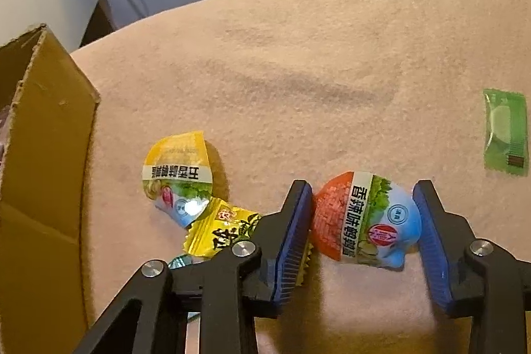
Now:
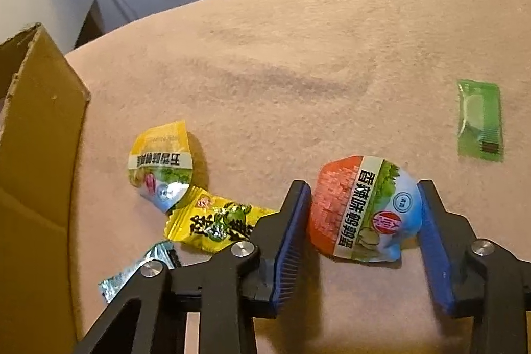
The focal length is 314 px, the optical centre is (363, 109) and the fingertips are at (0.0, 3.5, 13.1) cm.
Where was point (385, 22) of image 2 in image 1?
[409, 25]
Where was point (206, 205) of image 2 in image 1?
[228, 218]
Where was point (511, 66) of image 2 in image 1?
out of view
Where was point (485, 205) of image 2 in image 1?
[510, 221]
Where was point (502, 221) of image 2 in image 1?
[524, 238]
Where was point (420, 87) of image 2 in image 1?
[447, 96]
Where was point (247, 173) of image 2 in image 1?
[269, 186]
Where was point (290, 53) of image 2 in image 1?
[312, 57]
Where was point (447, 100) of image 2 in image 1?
[474, 111]
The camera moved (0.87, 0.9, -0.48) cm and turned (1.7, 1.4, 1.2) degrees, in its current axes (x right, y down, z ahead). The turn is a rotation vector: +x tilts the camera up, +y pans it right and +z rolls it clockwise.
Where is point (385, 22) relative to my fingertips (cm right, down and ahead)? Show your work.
Same point in image 1: (409, 25)
Lens distortion: too large to triangulate
Depth ~ 18.8 cm
Right of the camera ~ 1.3 cm
Down from the camera ~ -5.4 cm
From the fingertips = (right, down, depth) - fingertips = (1.3, -5.4, 18.8) - (0.0, 3.5, 13.1) = (1.3, -8.9, 5.7) cm
Between the fingers? no
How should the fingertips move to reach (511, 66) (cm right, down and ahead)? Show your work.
Same point in image 1: out of view, so can't triangulate
Depth ~ 17.3 cm
Right of the camera ~ 8.9 cm
Down from the camera ~ -2.6 cm
From the fingertips = (right, down, depth) - fingertips = (8.9, -2.6, 17.3) - (0.0, 3.5, 13.1) = (8.9, -6.1, 4.2) cm
Between the fingers? no
